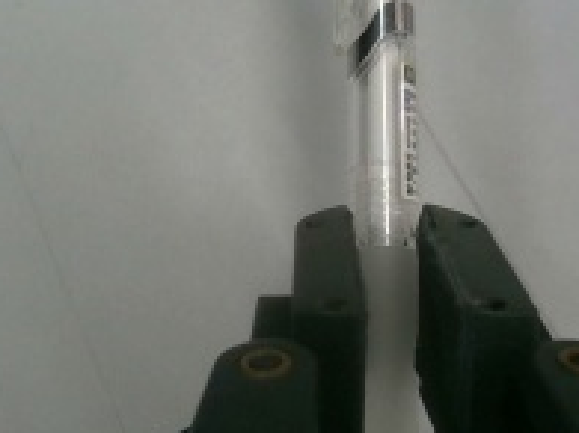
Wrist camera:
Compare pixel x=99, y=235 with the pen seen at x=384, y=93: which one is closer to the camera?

pen seen at x=384, y=93

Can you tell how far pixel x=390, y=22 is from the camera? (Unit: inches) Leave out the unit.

3.7

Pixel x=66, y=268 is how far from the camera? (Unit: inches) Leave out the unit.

6.0

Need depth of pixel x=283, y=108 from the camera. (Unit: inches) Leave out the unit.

6.2

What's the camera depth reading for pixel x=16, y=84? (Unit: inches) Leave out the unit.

6.6

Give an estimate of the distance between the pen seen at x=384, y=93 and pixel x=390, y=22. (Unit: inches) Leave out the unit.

0.4

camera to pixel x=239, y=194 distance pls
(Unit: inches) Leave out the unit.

6.0

